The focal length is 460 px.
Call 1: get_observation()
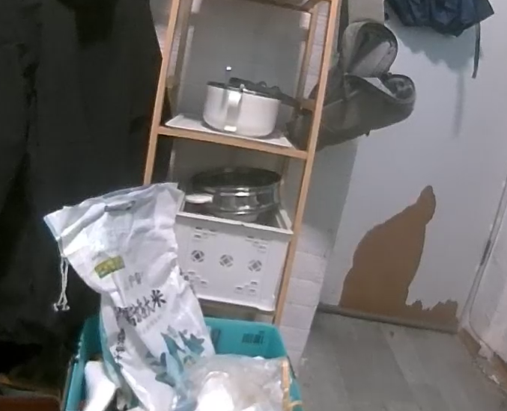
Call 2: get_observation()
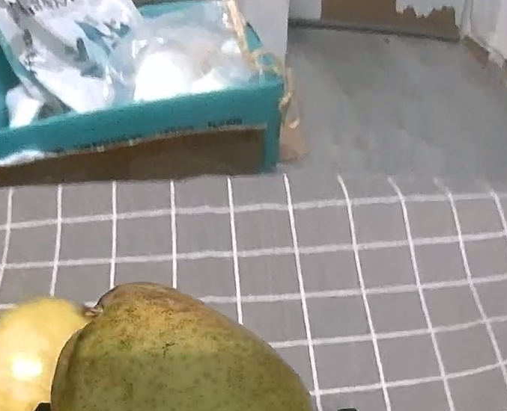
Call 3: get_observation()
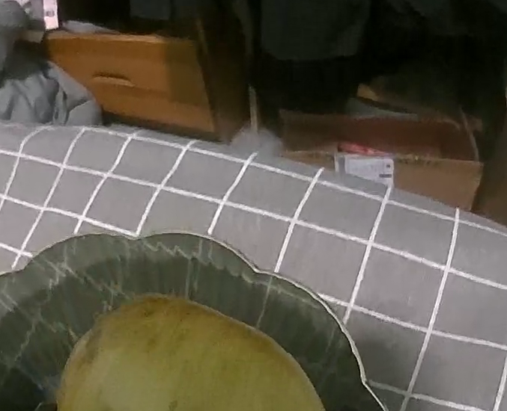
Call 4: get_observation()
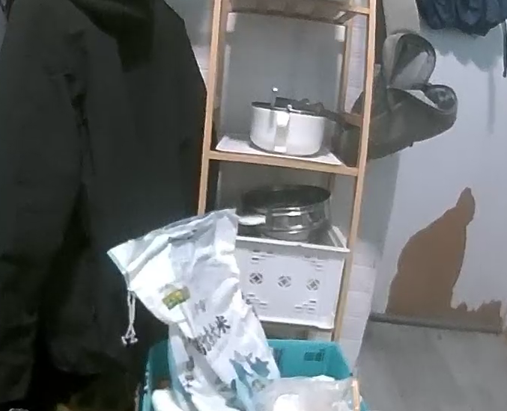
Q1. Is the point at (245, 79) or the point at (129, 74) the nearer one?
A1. point at (129, 74)

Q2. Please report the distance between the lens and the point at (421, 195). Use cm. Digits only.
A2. 165.9

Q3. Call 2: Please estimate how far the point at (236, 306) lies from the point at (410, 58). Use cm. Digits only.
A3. 143.3

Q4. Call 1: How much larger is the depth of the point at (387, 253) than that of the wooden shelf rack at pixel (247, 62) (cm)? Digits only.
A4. 67.0

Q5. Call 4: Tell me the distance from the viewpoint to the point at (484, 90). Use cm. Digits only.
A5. 155.7

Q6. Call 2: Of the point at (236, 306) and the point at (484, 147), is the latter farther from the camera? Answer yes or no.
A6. Yes

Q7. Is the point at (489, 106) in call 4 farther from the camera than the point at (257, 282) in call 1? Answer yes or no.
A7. Yes

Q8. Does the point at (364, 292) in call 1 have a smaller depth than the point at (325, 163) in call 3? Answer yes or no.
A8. No

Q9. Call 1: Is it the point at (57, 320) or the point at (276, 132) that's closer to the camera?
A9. point at (57, 320)

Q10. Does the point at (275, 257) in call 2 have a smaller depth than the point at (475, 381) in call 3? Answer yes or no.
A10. No

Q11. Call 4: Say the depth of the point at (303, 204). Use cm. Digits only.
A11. 96.4

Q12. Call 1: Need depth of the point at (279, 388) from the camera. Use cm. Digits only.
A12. 59.9

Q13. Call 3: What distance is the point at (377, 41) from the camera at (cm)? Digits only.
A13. 54.3

